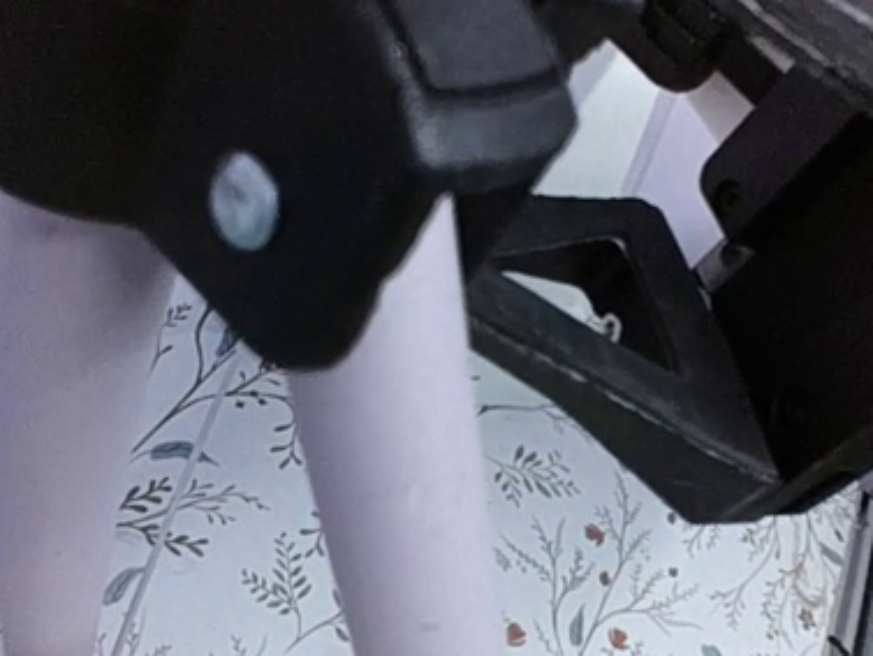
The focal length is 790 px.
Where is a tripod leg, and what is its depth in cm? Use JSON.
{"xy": [385, 420], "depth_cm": 5.0}
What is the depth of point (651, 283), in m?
0.14
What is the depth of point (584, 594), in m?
0.35
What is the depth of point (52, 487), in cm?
8.5
